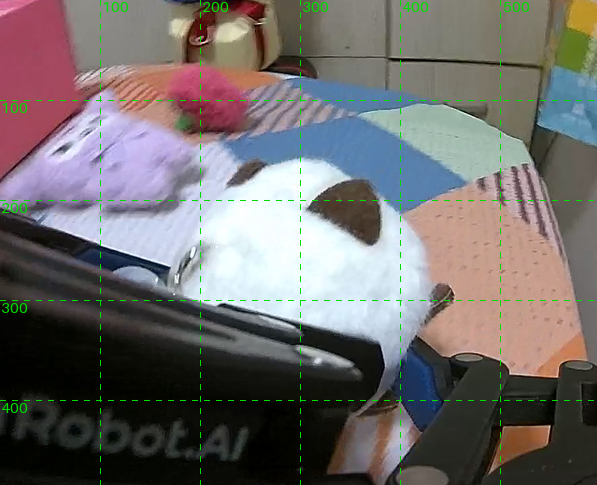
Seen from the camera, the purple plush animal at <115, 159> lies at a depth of 26 centimeters.
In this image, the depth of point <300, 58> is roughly 96 centimeters.
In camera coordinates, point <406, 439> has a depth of 16 centimeters.
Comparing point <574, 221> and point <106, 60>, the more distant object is point <106, 60>.
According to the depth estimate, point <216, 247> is 12 centimeters from the camera.
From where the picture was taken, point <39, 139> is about 36 centimeters away.
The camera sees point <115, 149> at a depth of 26 centimeters.
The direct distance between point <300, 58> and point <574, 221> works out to 62 centimeters.
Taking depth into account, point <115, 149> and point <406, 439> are 21 centimeters apart.
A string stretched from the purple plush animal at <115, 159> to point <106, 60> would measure 91 centimeters.
